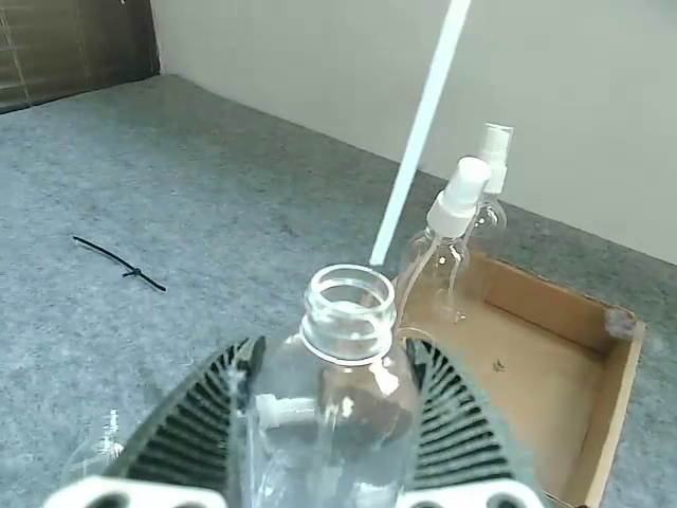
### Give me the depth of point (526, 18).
approximately 418 millimeters

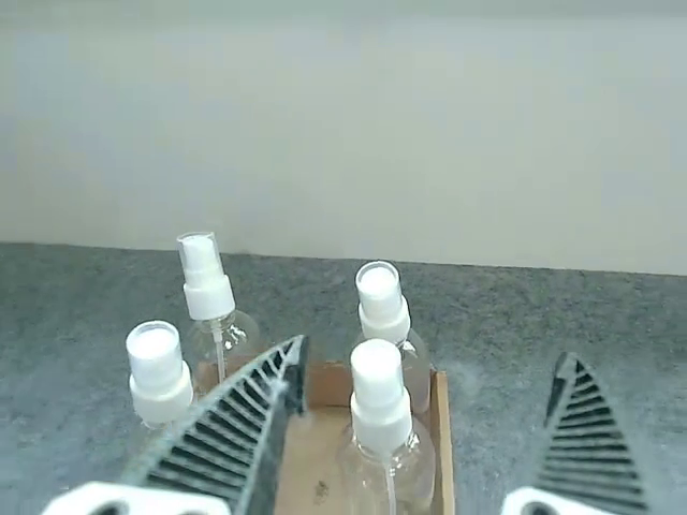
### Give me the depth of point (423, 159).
approximately 379 millimeters

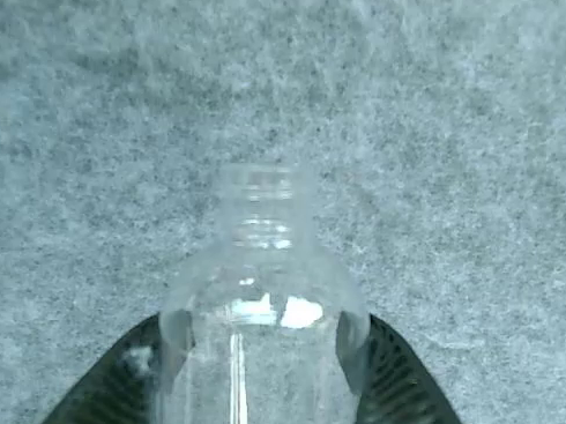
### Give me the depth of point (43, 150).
approximately 145 millimeters

